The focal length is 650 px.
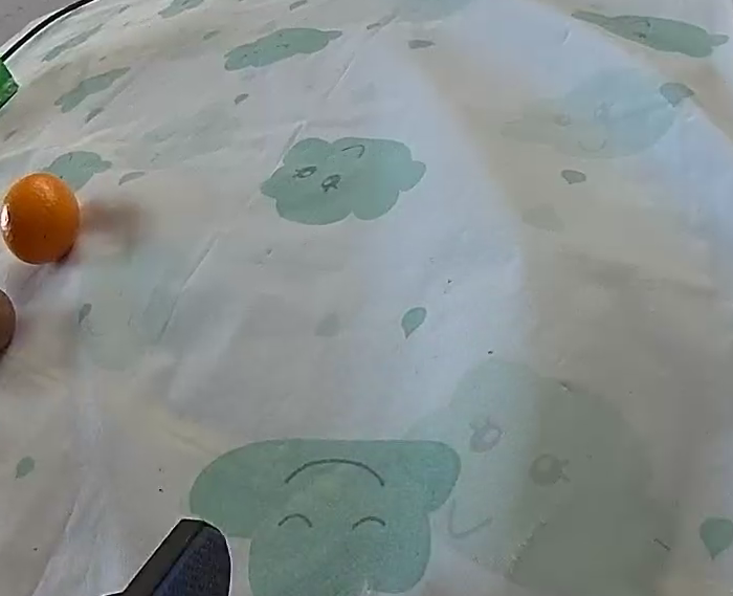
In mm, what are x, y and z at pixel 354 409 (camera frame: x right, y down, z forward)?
(-3, 26, 149)

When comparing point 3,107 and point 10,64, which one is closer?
point 3,107

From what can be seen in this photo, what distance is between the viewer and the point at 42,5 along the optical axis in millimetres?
1158

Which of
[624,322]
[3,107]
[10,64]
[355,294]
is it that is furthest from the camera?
[10,64]

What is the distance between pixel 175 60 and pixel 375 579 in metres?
0.340

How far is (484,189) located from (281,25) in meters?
0.218

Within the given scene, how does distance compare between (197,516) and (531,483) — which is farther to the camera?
(197,516)

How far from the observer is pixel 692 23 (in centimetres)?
23.0

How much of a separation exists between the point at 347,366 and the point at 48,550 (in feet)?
0.319

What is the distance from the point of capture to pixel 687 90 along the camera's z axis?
0.599 feet

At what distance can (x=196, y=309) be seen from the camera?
19.3 cm

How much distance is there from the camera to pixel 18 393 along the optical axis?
0.652ft

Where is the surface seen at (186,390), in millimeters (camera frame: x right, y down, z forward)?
(-50, 24, 172)

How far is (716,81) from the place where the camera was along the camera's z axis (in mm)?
195

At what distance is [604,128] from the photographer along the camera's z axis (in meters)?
0.189

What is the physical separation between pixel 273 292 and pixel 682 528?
0.414 ft

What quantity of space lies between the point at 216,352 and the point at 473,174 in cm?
9.2

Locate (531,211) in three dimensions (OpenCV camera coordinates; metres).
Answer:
(0.045, -0.024, 0.173)

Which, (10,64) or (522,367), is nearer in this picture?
(522,367)

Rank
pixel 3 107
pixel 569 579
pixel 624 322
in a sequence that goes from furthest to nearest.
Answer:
pixel 3 107, pixel 624 322, pixel 569 579

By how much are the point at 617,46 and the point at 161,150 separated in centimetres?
19.7

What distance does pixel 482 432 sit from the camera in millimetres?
133

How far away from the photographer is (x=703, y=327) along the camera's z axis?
0.131 metres
